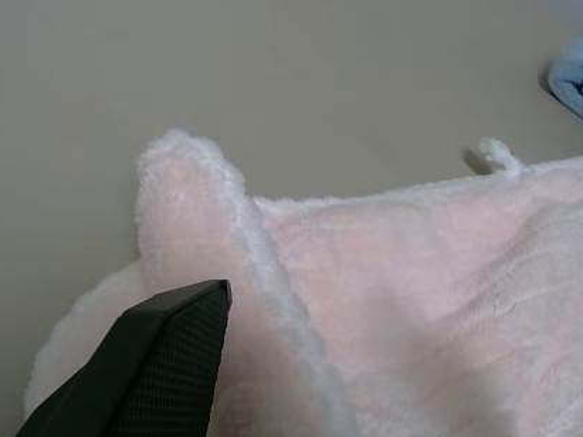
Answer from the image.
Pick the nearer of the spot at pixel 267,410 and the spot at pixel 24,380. The spot at pixel 267,410.
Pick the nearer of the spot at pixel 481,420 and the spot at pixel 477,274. The spot at pixel 481,420.
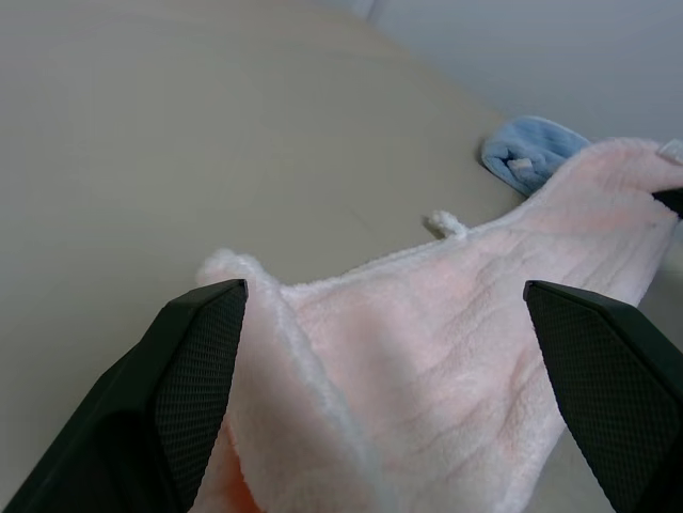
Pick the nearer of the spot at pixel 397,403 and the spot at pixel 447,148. The spot at pixel 397,403.
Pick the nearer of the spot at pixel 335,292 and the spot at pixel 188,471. The spot at pixel 188,471.
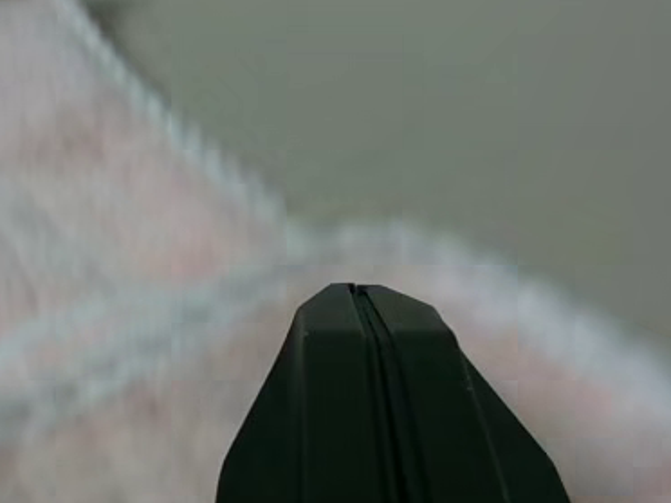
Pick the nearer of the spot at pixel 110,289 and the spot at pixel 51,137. The spot at pixel 110,289.
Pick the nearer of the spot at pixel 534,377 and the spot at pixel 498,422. The spot at pixel 498,422.
